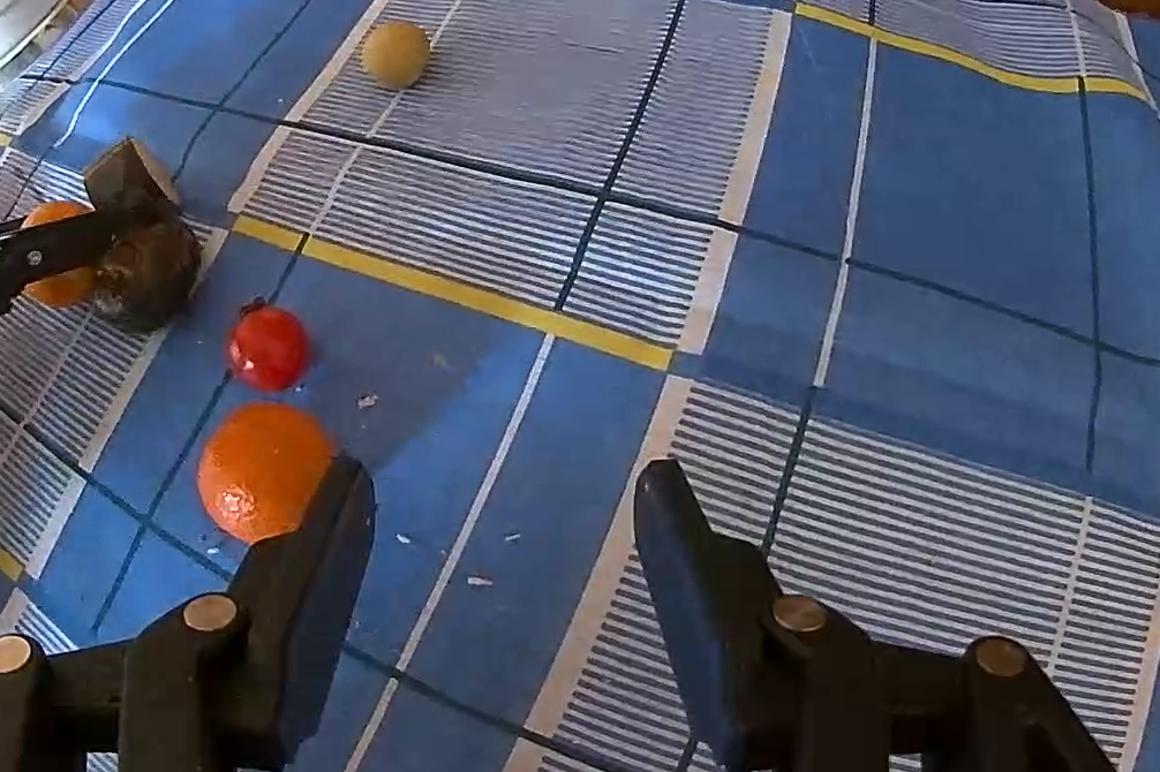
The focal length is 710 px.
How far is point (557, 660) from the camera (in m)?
0.161
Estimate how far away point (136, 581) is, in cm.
18.9
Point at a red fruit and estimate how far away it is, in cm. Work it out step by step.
Position in the image: (268, 348)
Edges: (253, 388), (285, 310)
Size in the image = sqrt((285 - 253)^2 + (388 - 310)^2) = 84 px
Actual size: about 2.6 cm
Distance = focal length * actual size / size in the image = 710 * 2.6 / 84 = 22.0 cm
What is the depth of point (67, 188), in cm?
28.1
